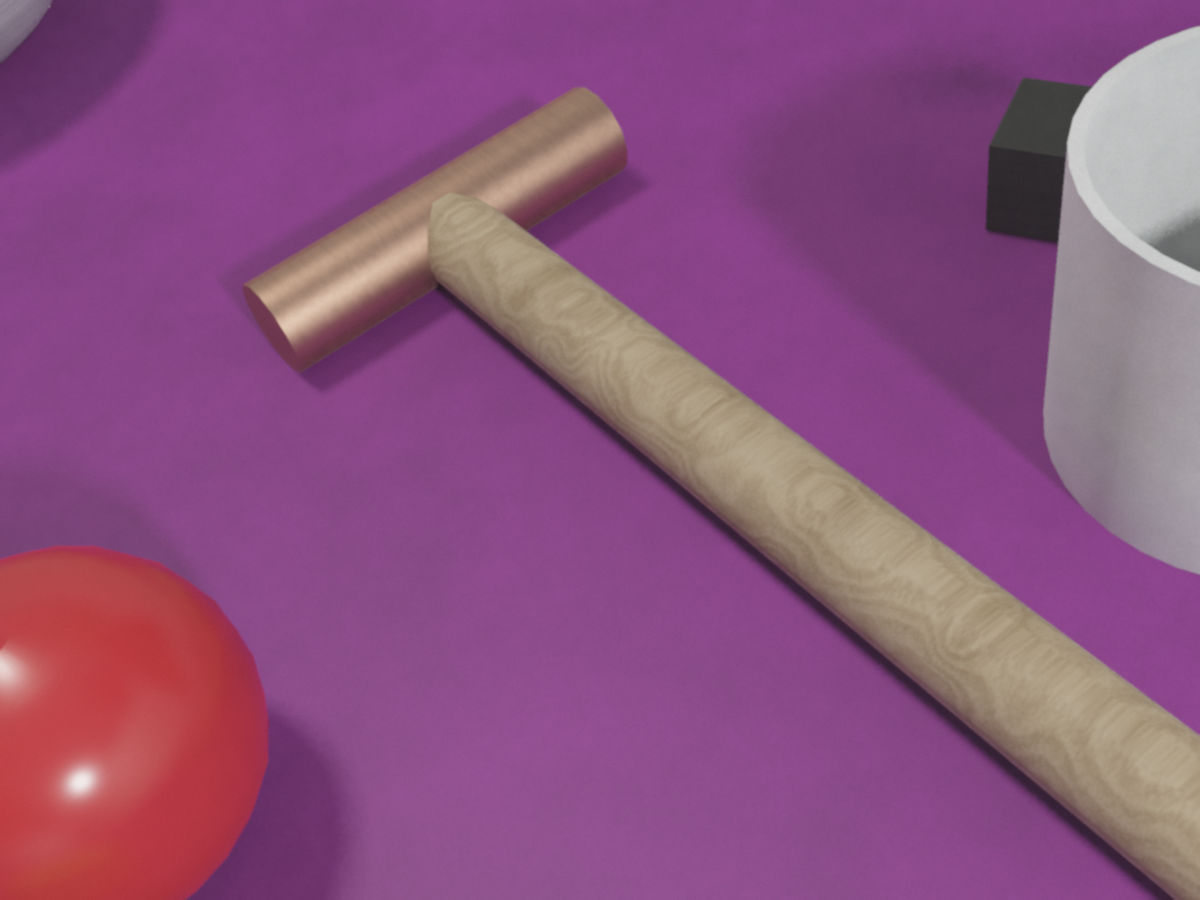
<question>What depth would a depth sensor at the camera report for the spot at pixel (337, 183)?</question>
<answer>44.0 centimeters</answer>
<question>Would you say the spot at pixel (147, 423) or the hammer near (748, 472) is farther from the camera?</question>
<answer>The spot at pixel (147, 423)</answer>
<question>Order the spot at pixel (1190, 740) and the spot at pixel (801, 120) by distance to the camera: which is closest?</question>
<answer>The spot at pixel (1190, 740)</answer>
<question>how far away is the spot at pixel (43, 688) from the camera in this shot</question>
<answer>24.4 centimeters</answer>
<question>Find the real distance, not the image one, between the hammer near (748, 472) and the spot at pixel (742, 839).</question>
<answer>7.6 centimeters</answer>
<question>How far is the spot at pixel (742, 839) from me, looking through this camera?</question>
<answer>27.7 centimeters</answer>
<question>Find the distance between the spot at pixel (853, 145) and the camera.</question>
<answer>41.1 centimeters</answer>
